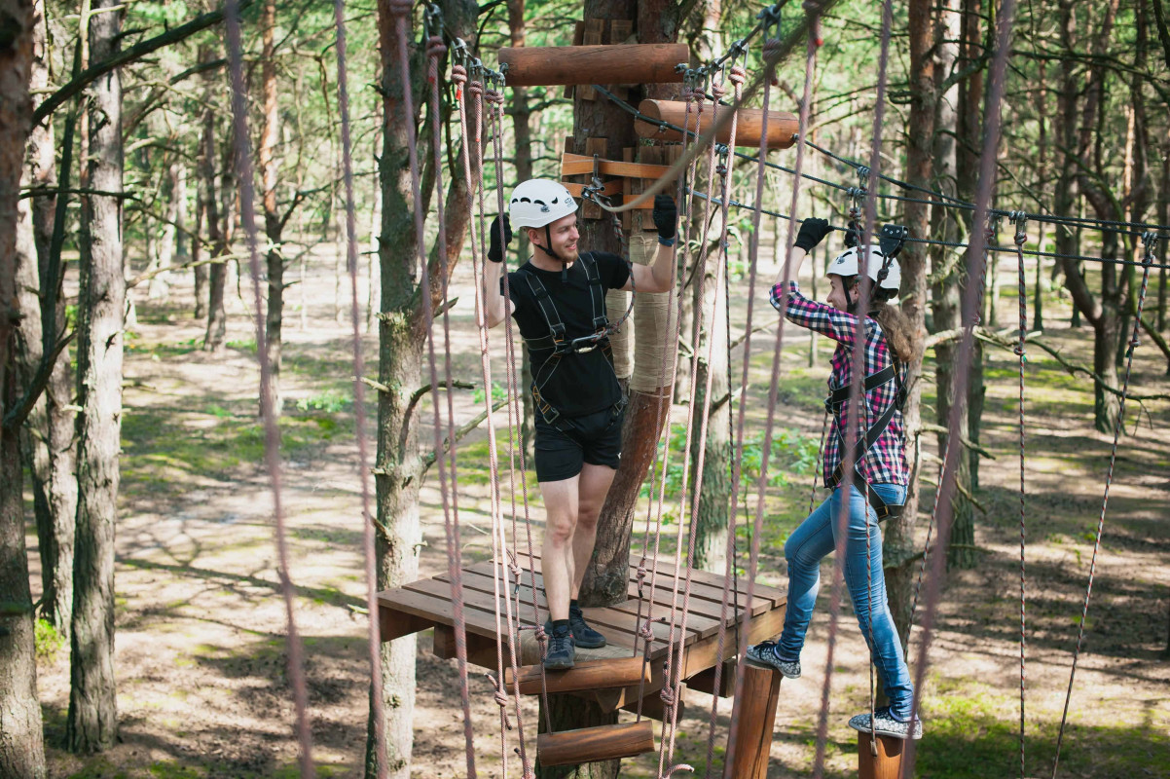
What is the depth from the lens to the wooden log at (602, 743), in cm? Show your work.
Edges: (536, 751), (653, 735)
Real size across the line of sight ≈ 38.3 cm
Size in pixels = sqrt((653 - 536)^2 + (751 - 735)^2) = 118 px
Focal length ≈ 1040 px
Distance = focal length * real size / size in pixels = 1040 * 38.3 / 118 = 337.6 cm
